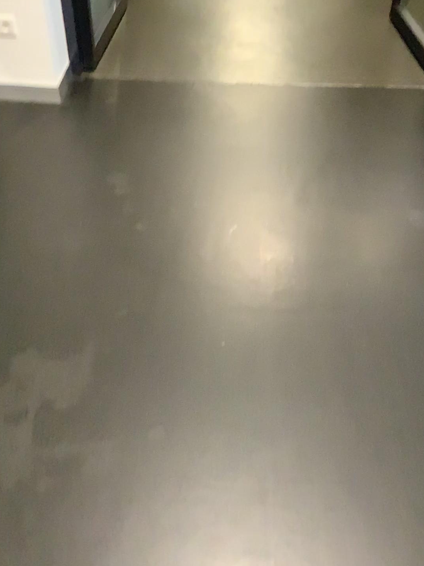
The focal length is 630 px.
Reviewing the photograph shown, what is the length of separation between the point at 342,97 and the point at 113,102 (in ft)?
3.68

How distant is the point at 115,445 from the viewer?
63.2 inches

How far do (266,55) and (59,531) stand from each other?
2.76 metres

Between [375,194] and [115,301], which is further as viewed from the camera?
[375,194]

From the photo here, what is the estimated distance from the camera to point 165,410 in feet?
5.54

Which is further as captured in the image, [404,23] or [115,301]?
[404,23]

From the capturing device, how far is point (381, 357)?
1.83 metres

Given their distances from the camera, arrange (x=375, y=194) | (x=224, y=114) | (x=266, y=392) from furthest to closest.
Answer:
1. (x=224, y=114)
2. (x=375, y=194)
3. (x=266, y=392)

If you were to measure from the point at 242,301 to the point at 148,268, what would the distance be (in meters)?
0.34

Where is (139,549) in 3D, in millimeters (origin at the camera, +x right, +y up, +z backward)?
(-161, -590, -1410)

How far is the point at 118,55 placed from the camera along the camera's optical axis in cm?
342

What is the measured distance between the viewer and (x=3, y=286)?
2.03 m

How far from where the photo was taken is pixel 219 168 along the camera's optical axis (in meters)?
2.55

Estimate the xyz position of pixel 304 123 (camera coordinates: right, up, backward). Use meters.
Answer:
(0.42, 0.73, -2.84)

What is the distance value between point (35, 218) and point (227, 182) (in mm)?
741

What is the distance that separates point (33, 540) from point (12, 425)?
325 mm

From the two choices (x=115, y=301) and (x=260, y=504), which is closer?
(x=260, y=504)

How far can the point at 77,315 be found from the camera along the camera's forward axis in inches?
76.4

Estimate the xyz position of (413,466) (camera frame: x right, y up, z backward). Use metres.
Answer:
(0.51, -0.46, -1.57)

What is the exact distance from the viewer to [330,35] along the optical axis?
3.63 metres

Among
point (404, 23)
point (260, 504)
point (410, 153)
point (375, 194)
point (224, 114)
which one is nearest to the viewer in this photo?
point (260, 504)

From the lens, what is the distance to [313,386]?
175cm

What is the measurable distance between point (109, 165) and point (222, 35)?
1492mm
